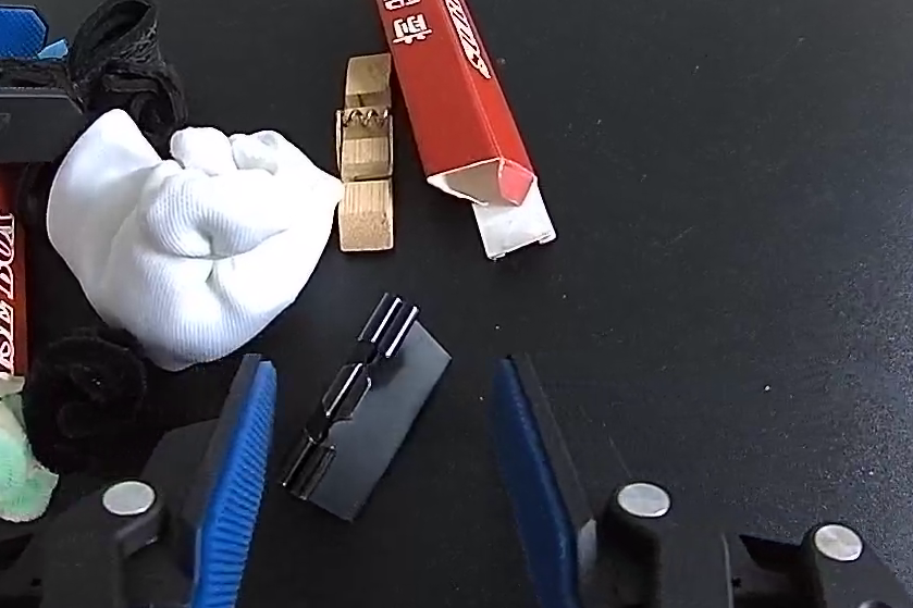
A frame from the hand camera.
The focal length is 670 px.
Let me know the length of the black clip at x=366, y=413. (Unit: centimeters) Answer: Around 3.9 cm.
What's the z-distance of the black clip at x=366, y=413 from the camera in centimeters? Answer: Around 11.5 cm.
